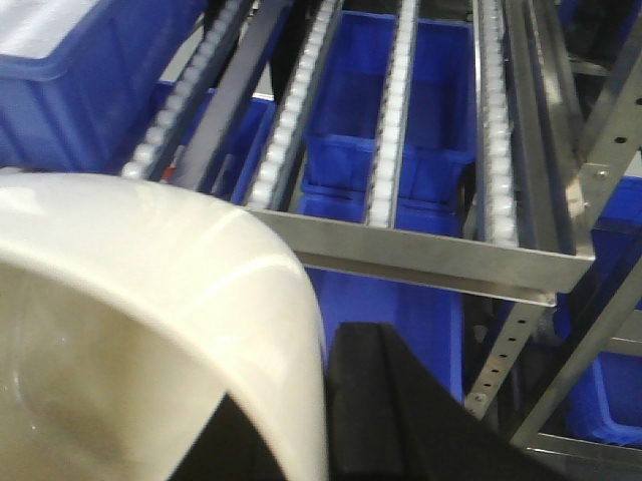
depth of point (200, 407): 6.2 inches
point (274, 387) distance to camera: 3.1 inches
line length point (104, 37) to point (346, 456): 24.3 inches
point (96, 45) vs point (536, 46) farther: point (536, 46)
